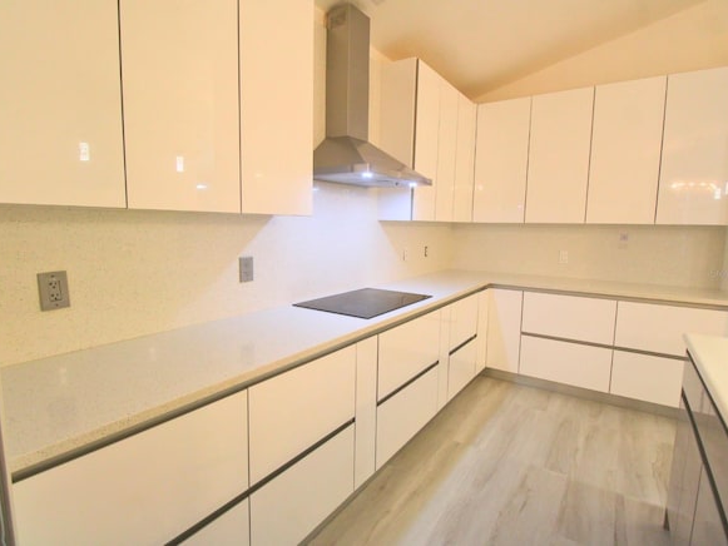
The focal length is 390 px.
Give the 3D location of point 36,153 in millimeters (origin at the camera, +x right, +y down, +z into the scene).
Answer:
(-786, -288, 918)

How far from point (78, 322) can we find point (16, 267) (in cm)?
25

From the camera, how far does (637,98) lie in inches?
113

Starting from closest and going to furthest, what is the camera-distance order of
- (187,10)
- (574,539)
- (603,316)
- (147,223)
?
(187,10) < (147,223) < (574,539) < (603,316)

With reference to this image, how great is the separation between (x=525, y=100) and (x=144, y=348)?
3.34 m

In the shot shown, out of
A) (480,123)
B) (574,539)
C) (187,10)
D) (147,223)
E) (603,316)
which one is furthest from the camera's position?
(480,123)

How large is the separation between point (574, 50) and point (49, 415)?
4.09m

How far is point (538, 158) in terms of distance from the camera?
3263 mm

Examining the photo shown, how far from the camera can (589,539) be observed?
5.67 ft

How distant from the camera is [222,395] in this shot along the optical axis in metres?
1.13

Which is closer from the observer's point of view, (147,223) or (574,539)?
(147,223)

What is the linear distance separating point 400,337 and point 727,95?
109 inches

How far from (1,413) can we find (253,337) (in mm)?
1030

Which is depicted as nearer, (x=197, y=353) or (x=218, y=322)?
(x=197, y=353)

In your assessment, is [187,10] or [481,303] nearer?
[187,10]

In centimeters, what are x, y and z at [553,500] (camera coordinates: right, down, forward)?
(95, 114, 196)

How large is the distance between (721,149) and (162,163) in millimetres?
3415

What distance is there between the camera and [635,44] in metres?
3.14

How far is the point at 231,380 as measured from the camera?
3.71 feet

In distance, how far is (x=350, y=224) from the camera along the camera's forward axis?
2.59m

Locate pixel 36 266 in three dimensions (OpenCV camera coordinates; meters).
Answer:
(-1.01, -0.02, 1.18)

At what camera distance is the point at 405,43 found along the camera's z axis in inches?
105

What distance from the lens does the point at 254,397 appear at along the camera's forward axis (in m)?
1.23
